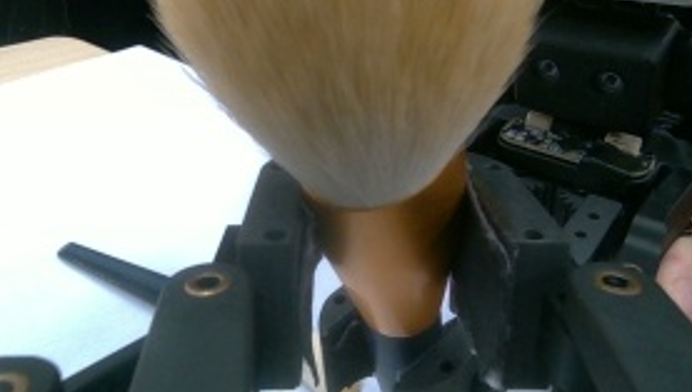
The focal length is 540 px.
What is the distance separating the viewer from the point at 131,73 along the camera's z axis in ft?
1.640

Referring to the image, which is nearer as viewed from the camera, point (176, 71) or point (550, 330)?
point (550, 330)

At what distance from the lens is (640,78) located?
15.5cm

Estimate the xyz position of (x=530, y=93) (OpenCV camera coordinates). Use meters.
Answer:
(0.062, -0.035, 0.182)

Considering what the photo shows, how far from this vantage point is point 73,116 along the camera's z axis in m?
0.413

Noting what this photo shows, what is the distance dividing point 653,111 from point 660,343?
12.4 centimetres

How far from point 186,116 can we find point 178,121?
0.044 feet

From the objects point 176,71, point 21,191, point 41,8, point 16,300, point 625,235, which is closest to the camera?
point 625,235

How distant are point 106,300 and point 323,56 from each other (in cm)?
25.7

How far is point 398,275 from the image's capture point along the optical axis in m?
0.092

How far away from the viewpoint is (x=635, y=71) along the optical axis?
0.155 metres

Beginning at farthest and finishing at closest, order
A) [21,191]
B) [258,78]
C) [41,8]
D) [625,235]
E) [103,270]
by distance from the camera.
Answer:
[41,8] → [21,191] → [103,270] → [625,235] → [258,78]

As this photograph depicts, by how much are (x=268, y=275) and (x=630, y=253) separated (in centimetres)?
11.2

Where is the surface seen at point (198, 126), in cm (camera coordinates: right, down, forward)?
(-12.5, -6.0, 45.3)

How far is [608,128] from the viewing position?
0.572ft

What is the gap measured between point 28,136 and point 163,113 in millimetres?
109

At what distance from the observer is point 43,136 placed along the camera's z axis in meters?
0.379

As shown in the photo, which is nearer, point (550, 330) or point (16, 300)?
point (550, 330)

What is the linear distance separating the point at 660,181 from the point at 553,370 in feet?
0.387

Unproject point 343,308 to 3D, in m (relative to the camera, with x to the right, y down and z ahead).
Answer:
(-0.001, 0.026, 0.130)

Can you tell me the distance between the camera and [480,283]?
0.277 feet

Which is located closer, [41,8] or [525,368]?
[525,368]

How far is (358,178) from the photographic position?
7.3 cm
